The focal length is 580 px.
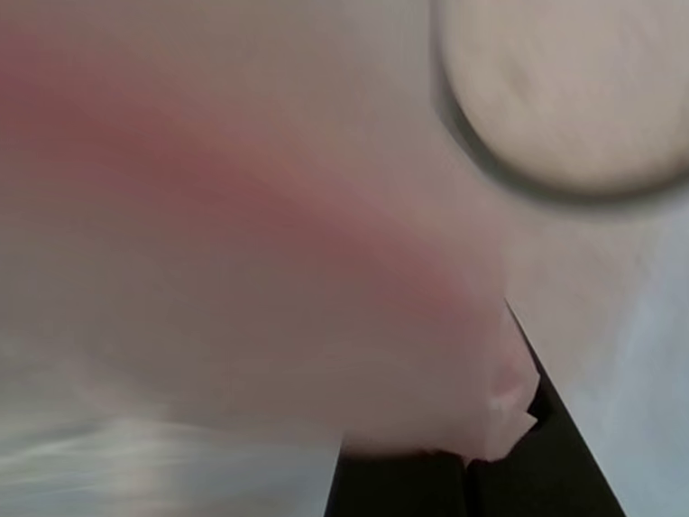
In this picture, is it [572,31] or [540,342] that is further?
[540,342]

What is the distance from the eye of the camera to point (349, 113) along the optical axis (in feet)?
1.134

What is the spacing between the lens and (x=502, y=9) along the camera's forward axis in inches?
12.57

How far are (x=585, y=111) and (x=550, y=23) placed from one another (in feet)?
0.194

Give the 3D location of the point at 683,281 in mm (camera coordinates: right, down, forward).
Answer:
(253, 17, 415)

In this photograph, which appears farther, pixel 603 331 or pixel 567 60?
pixel 603 331

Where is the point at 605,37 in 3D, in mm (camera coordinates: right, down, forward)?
(151, -128, 328)

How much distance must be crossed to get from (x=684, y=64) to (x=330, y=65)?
212 mm

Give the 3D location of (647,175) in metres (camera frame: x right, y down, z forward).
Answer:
(0.200, -0.055, 0.372)

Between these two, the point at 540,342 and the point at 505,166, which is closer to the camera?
the point at 505,166

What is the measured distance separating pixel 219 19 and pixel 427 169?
0.145 m

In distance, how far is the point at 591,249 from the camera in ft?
1.306

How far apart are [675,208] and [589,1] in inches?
6.18

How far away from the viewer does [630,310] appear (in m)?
0.426

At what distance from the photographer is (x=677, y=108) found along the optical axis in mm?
350

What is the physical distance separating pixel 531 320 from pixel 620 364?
0.093 m

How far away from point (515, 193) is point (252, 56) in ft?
0.594

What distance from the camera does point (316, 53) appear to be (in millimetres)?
330

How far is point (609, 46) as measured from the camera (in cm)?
33.1

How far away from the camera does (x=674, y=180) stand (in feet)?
1.218

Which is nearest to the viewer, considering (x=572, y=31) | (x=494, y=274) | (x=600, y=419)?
(x=572, y=31)

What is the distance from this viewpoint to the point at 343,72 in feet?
1.098

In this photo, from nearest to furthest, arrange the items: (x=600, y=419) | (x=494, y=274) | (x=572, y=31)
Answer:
(x=572, y=31), (x=494, y=274), (x=600, y=419)
